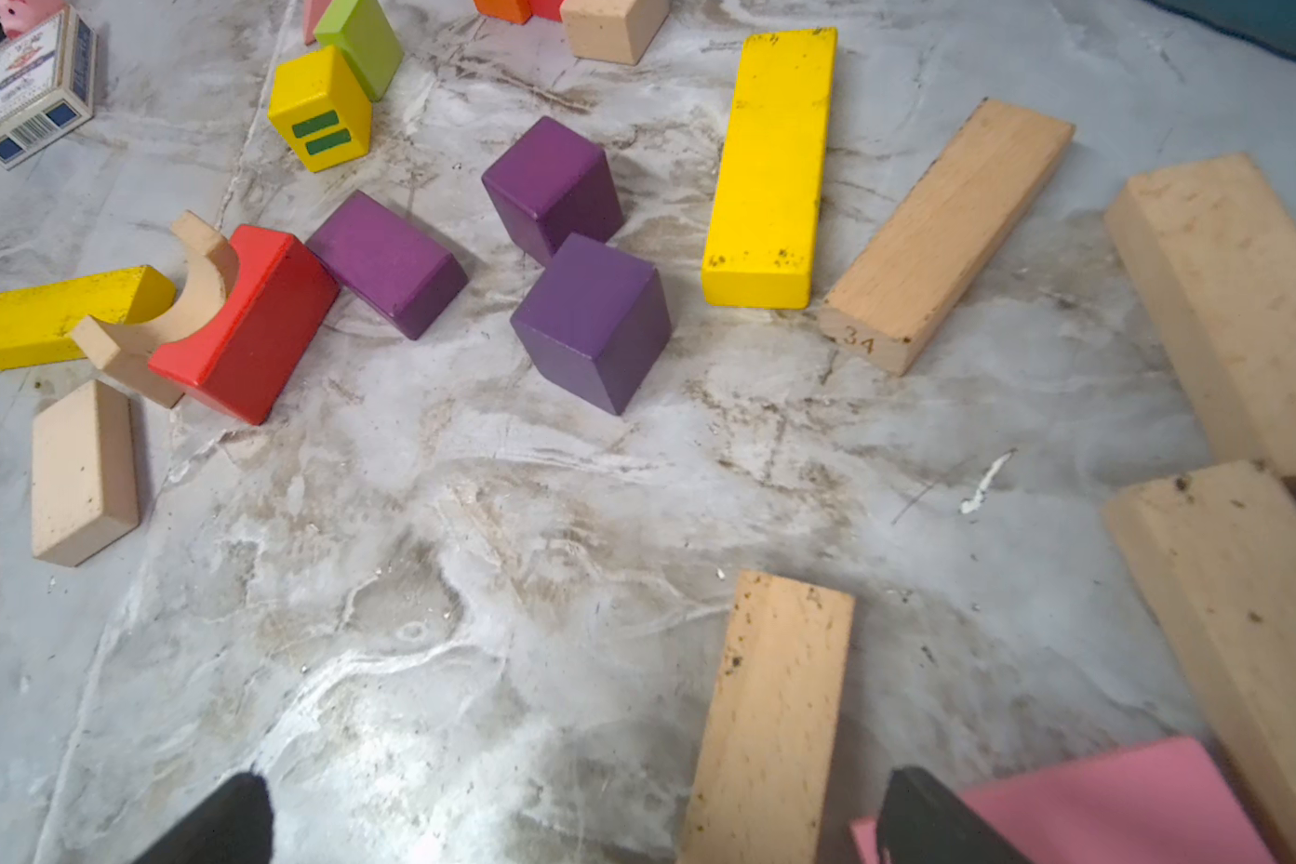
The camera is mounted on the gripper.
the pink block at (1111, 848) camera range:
0.105 meters
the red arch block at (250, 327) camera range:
0.207 meters
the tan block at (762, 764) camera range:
0.124 meters
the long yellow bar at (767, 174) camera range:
0.181 meters
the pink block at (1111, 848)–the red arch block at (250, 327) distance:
0.244 meters
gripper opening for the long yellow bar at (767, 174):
0.029 meters
